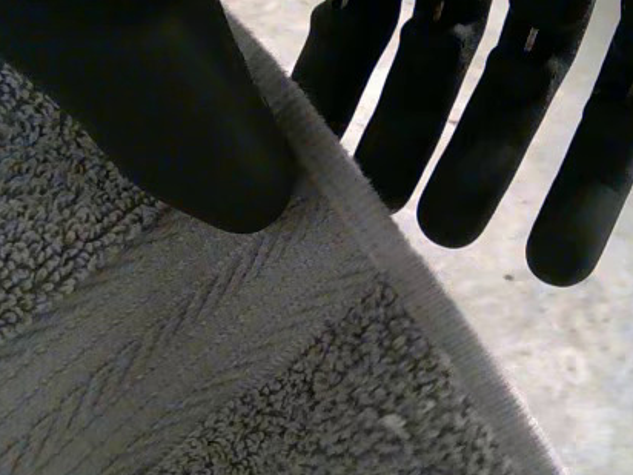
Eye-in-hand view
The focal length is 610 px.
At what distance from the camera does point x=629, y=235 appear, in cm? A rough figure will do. 77 cm
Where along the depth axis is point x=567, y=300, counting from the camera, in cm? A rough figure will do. 64 cm
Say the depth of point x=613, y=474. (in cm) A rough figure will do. 55 cm
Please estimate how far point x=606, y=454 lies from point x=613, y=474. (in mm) 19 mm
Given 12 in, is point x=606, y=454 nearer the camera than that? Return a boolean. false
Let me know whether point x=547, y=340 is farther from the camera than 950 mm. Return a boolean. false
